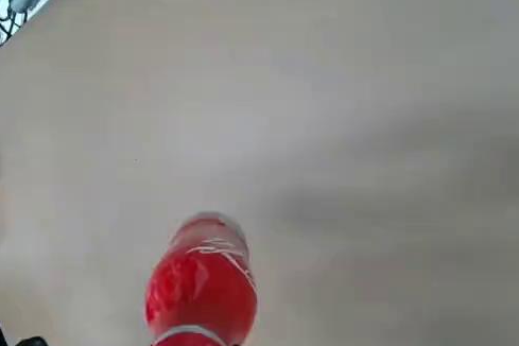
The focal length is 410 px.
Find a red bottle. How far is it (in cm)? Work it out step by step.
Position in the image: (201, 297)
Edges: (147, 323), (248, 333)
Span in pixels = √((248 − 147)² + (333 − 323)²) = 101 px
Physical span ≈ 4.5 cm
Distance from the camera = focal length × physical span ÷ span in pixels = 410 × 4.5 ÷ 101 = 18.3 cm
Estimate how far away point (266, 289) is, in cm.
57.8
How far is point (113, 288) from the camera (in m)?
0.835
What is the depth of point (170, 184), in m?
0.637
